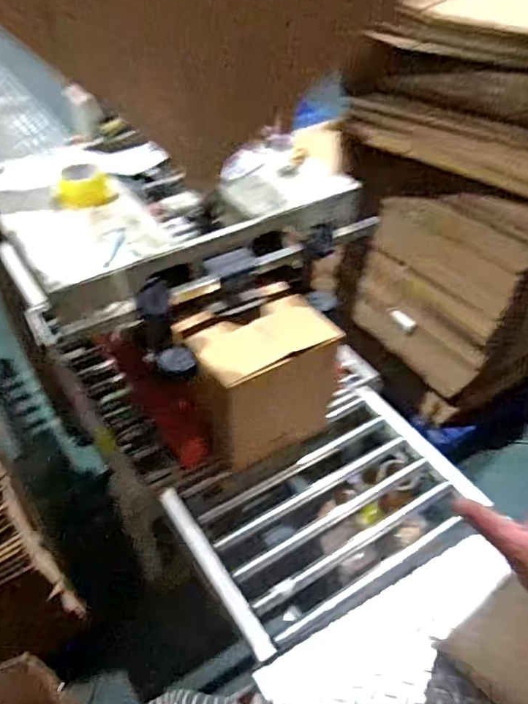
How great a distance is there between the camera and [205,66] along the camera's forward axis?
4.881ft

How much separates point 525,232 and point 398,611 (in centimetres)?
93.4

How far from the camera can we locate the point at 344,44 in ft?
4.60

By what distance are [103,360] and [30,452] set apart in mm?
619

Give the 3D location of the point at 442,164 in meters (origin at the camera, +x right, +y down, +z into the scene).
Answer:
(0.444, -0.445, 1.416)

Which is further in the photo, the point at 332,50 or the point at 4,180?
the point at 332,50

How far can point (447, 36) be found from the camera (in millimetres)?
1320

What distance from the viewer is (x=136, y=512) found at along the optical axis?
3.568 feet

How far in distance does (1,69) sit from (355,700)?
8.919ft

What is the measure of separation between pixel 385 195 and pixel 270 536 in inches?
39.80

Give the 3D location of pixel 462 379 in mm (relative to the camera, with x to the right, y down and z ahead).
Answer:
(565, 92, 1484)

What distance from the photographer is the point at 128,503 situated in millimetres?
1085

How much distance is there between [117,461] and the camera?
1092 mm

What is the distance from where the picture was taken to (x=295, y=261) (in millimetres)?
1097

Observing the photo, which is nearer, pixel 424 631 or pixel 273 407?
pixel 424 631

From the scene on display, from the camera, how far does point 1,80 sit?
2.41 meters

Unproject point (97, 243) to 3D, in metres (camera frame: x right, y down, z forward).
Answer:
(-0.302, -0.186, 0.965)

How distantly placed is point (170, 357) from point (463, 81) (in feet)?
3.15

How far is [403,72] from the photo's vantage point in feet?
4.54

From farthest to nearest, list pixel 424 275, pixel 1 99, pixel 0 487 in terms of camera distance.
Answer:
pixel 1 99 > pixel 424 275 > pixel 0 487

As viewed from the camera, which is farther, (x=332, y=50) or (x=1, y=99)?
(x=1, y=99)

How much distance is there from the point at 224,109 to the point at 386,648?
1383 millimetres

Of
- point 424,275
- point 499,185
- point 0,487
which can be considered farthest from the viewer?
point 424,275
